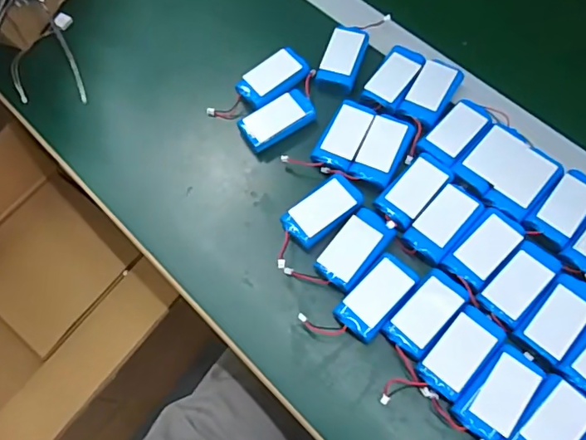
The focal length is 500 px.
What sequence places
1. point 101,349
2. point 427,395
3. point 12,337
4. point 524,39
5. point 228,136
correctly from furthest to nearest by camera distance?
point 524,39, point 12,337, point 101,349, point 228,136, point 427,395

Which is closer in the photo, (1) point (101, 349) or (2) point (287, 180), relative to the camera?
(2) point (287, 180)

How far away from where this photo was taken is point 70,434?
873 mm

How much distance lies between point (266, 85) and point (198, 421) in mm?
351

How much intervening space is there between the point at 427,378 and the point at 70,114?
0.406 meters

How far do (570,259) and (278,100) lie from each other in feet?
0.920

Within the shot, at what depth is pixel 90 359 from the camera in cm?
60.1

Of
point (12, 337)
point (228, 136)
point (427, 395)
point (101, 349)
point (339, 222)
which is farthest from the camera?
point (12, 337)

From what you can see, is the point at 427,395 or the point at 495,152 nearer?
the point at 427,395

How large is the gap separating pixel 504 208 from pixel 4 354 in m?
0.642

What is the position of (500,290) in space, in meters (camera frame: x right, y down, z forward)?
(0.159, 0.054, 0.386)

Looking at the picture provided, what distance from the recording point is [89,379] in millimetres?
584

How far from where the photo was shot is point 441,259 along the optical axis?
1.324 feet

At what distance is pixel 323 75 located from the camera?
1.571 ft

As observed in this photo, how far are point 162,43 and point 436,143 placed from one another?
297 mm

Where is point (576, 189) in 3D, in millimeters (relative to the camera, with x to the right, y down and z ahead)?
(229, -25, 407)

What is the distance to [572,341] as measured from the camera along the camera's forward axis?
37.0 cm

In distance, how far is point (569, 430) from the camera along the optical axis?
344mm

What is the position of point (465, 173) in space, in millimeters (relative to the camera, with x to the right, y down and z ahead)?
(147, -40, 430)

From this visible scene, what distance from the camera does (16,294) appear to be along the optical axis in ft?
2.248

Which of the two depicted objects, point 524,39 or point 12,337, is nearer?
point 12,337

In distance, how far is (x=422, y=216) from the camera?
0.416 meters

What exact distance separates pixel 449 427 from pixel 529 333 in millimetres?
92
